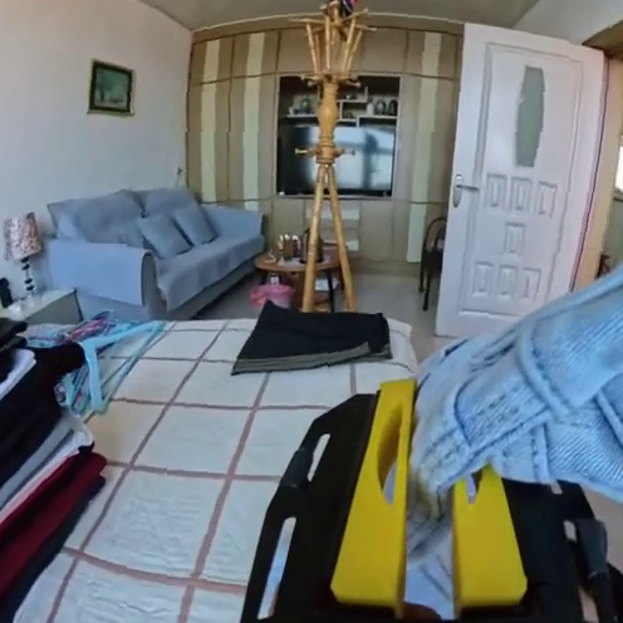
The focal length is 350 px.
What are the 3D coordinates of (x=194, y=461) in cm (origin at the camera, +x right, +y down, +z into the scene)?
(-24.6, 28.1, 65.2)

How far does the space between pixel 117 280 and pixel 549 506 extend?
106.01 inches

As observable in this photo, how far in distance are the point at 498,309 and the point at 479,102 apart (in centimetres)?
160.4

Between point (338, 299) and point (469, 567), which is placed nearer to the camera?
point (469, 567)

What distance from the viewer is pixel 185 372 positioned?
3.270 feet

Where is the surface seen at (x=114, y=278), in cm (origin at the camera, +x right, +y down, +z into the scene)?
(-137.4, -27.6, 233.8)

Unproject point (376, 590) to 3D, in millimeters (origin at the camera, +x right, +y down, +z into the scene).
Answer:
(9, 52, 52)

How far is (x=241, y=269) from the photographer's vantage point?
3.92m

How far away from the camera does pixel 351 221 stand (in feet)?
14.83

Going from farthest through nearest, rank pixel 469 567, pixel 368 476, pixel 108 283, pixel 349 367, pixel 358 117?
pixel 358 117, pixel 108 283, pixel 349 367, pixel 368 476, pixel 469 567

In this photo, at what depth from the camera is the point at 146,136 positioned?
368.6 cm

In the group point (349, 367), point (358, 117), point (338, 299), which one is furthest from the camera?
point (358, 117)

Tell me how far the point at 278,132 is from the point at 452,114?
7.074 feet

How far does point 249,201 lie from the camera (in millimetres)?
4682

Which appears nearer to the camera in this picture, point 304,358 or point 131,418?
point 131,418

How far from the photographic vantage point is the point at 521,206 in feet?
7.41

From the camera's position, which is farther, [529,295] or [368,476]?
[529,295]

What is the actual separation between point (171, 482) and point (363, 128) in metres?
4.55

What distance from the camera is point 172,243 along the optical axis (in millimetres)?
3523

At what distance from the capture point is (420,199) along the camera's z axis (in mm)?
4247

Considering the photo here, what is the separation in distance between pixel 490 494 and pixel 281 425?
707 mm

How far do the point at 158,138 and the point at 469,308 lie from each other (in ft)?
12.94

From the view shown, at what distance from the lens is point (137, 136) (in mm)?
3544
